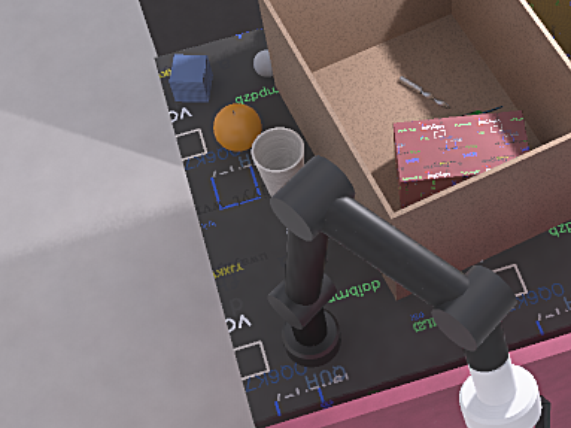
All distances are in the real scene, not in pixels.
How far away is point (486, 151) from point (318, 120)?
0.750 ft

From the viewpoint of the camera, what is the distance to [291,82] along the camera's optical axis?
1584mm

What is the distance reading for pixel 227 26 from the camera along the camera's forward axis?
2298 mm

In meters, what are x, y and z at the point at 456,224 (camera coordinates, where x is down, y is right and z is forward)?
(0.013, 0.213, 1.421)

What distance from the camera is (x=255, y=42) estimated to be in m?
1.770

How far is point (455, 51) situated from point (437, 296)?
70.8 centimetres

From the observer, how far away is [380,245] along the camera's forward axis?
1.097 metres

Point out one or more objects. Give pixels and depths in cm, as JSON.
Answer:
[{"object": "block", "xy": [191, 78], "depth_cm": 168.5}, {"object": "box", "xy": [453, 151], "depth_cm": 152.8}, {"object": "cup", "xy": [278, 155], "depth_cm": 161.1}]

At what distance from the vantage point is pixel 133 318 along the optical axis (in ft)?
8.269

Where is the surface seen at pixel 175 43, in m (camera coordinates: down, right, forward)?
(-0.337, -0.218, 2.303)

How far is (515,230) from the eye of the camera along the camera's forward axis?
1.508 m

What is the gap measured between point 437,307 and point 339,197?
0.142m

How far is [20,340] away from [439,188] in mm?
1297

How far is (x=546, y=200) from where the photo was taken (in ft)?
4.843

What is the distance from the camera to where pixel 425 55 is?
171.9 cm
